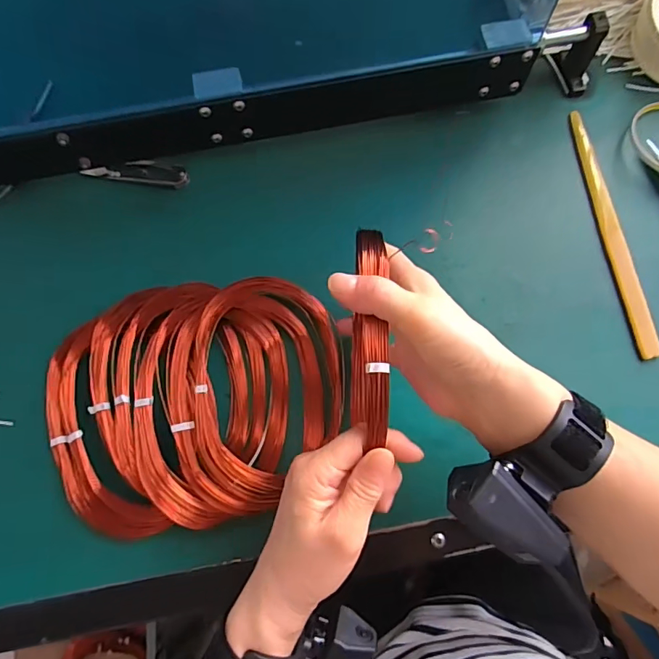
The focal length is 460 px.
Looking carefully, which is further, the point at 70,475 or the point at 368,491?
the point at 70,475

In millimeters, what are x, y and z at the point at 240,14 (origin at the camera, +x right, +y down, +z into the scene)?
(-81, -287, 457)

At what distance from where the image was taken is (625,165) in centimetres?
41.2

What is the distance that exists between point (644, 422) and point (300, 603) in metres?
0.29

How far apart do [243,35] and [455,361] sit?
395 mm

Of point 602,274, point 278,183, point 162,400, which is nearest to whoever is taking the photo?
point 162,400

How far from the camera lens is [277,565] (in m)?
0.24

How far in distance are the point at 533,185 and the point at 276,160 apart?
0.23m

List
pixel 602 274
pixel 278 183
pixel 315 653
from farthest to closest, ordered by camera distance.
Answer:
1. pixel 278 183
2. pixel 602 274
3. pixel 315 653

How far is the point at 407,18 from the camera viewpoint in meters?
0.46

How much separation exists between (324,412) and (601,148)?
344mm

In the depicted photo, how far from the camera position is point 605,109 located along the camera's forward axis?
42.4cm

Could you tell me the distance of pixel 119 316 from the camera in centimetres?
36.9

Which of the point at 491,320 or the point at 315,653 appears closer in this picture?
the point at 315,653

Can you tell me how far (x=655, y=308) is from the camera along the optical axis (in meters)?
0.38

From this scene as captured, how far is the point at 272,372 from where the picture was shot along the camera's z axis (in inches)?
14.38

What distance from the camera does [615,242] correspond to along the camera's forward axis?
38.0 cm

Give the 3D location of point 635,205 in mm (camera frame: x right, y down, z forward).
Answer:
(266, -106, 397)

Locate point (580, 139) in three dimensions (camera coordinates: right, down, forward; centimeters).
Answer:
(22.4, -16.7, 41.5)

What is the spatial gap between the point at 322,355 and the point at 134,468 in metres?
0.16

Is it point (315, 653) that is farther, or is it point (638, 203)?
point (638, 203)

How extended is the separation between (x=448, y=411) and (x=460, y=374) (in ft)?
0.11

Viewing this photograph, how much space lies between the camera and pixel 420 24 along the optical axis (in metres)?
0.47
